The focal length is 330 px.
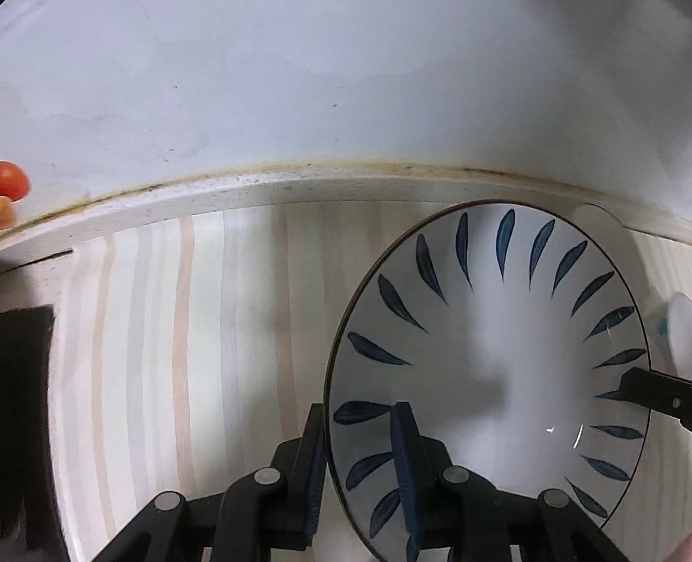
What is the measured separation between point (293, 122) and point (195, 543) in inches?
10.12

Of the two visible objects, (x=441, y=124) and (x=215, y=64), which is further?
(x=441, y=124)

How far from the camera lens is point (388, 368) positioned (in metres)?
0.133

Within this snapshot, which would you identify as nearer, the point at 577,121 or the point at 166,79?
the point at 166,79

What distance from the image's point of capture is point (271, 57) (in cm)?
17.7

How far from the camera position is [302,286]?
0.794 ft

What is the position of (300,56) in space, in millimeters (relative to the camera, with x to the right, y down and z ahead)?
(-30, -148, 179)

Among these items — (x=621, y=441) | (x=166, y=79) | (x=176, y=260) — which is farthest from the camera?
(x=176, y=260)

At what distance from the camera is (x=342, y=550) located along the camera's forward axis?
6.67 inches

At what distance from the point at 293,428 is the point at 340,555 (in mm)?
97

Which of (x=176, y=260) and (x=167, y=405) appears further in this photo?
(x=176, y=260)

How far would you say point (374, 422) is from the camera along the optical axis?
4.77 inches

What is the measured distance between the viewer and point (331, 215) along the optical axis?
268mm

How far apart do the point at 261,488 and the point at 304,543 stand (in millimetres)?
17

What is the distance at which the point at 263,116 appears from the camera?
22.4cm

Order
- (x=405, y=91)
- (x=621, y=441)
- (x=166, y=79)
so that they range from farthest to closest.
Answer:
(x=405, y=91) > (x=166, y=79) > (x=621, y=441)

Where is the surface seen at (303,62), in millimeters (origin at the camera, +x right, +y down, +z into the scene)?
(-29, -146, 184)

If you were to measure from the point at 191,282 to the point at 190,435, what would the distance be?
0.370ft

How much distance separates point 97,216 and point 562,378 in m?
0.374

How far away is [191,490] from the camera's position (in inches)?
6.96

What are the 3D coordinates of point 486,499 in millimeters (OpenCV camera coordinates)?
(31, 47, 57)

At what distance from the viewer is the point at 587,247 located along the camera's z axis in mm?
143

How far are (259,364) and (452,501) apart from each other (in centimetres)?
17.7
